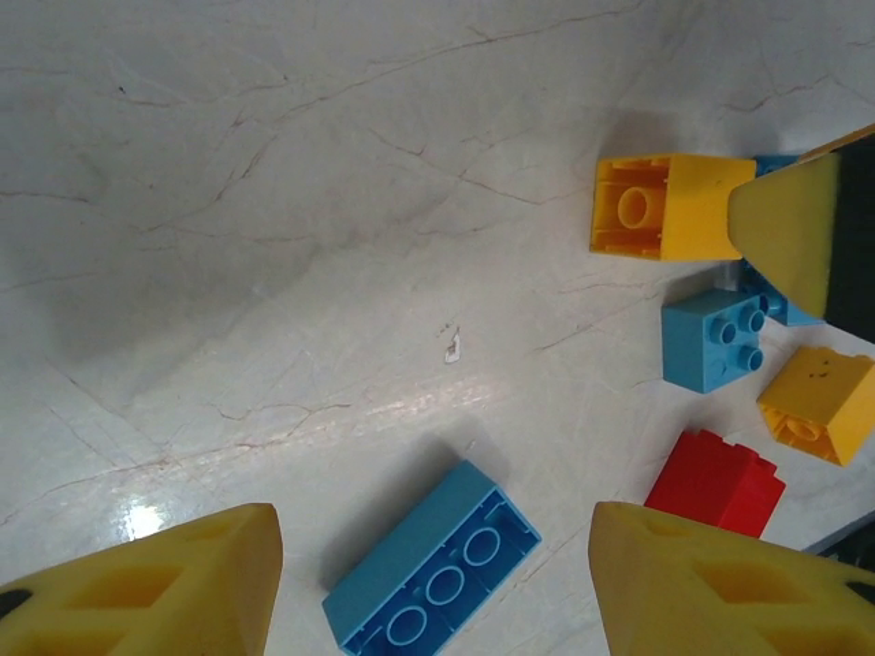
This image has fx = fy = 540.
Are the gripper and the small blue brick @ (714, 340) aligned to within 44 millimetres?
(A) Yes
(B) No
B

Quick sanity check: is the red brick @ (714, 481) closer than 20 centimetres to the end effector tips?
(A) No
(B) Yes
B

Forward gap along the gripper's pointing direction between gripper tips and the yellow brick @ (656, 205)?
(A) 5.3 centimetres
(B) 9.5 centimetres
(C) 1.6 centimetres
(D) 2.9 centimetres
B

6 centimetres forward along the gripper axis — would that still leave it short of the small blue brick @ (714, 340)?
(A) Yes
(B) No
A

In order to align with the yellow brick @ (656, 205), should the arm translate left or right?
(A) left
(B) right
B

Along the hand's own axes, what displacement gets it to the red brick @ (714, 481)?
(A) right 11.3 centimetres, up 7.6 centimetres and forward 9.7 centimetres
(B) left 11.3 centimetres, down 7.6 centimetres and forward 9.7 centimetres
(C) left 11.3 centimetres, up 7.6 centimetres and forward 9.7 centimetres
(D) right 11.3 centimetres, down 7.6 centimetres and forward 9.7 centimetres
D

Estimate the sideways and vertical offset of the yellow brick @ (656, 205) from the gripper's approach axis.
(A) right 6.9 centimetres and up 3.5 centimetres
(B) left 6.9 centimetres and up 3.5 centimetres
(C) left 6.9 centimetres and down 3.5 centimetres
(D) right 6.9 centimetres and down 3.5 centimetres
A

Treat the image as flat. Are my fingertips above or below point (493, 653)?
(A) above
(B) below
A

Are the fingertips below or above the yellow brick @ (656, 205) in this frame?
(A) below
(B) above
A

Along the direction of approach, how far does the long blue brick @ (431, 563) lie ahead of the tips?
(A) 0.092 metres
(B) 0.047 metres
B

